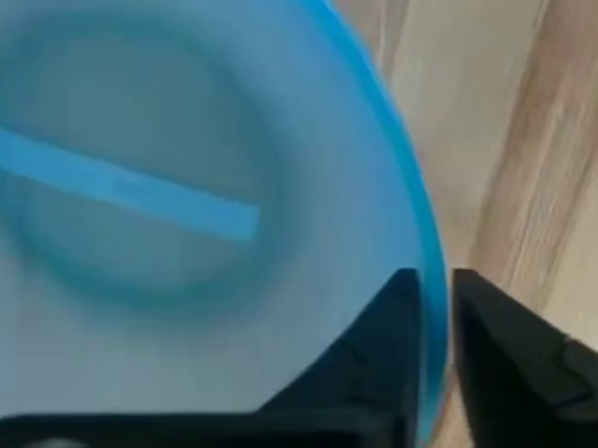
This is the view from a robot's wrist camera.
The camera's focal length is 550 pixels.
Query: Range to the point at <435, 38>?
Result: approx. 0.127 m
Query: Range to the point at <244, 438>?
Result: approx. 0.035 m
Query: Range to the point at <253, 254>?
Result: approx. 0.148 m
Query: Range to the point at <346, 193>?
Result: approx. 0.132 m
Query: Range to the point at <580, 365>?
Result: approx. 0.063 m
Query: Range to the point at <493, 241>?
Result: approx. 0.146 m
